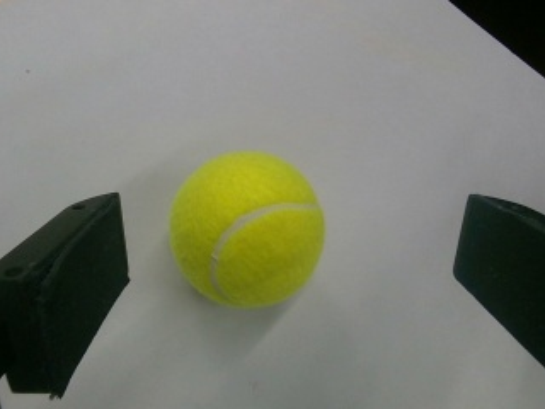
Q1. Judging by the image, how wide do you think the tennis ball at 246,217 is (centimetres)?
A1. 5.9 cm

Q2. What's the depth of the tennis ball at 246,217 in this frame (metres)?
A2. 0.131 m

